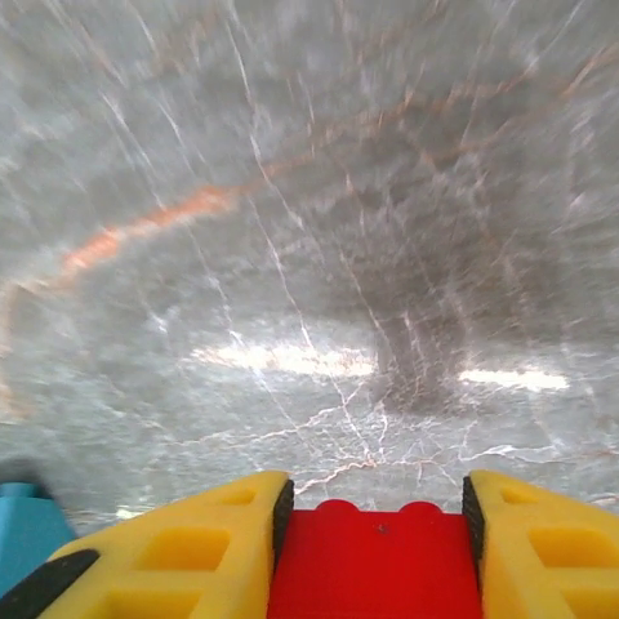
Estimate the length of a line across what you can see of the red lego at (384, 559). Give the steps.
True size ≈ 3.1 cm
Edges: (280, 559), (472, 559)
Size in the image = 472 − 280 = 192 px
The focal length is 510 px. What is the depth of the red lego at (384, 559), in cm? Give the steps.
Depth = focal length × true size / size in the image = 510 × 3.1 / 192 = 8.2 cm
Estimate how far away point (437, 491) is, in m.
0.143
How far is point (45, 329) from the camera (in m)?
0.144
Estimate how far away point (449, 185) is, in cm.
11.5
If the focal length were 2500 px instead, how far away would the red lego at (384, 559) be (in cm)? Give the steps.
Depth = focal length × true size / size in the image = 2500 × 3.1 / 192 = 40.4 cm
